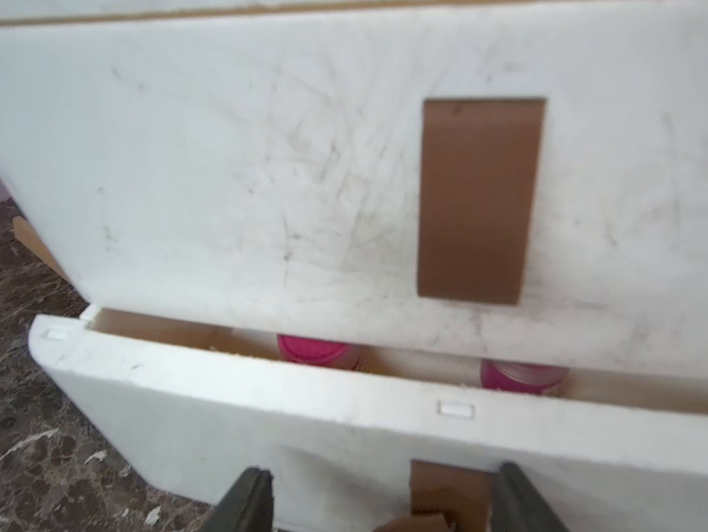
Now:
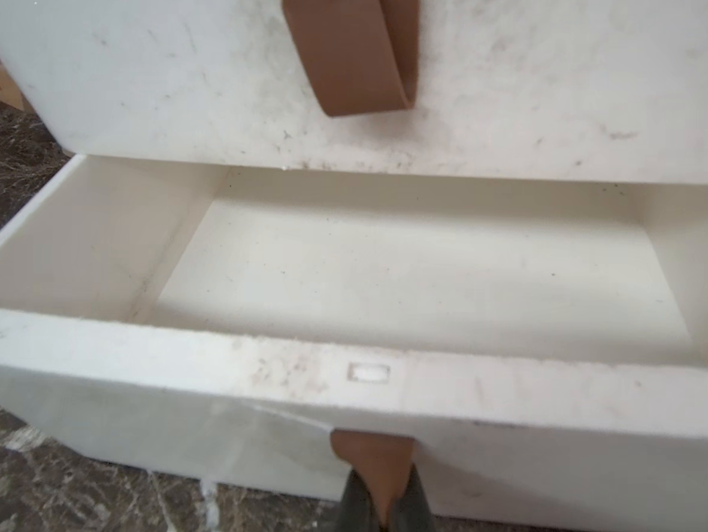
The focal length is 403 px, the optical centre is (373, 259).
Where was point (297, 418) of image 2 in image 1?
moved
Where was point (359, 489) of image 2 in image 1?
on the gripper
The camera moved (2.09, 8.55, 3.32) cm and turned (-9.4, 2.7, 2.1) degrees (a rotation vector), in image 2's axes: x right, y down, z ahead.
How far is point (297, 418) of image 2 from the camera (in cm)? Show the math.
Match in image 1: it moved, so can't triangulate
Depth ~ 8.6 cm
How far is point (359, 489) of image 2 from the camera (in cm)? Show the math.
Match in image 1: it moves with the camera, so can't triangulate
Depth ~ 8.3 cm
